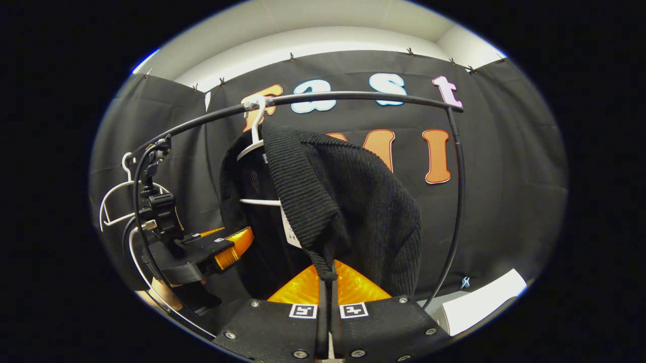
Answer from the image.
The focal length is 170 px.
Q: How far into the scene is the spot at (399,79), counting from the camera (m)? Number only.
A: 0.68
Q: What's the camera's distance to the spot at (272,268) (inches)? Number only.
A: 12
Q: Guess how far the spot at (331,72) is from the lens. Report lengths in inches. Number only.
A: 29
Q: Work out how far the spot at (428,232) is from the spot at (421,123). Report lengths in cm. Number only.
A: 68
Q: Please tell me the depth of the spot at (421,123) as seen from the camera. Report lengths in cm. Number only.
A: 69
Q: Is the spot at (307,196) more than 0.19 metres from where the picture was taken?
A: no
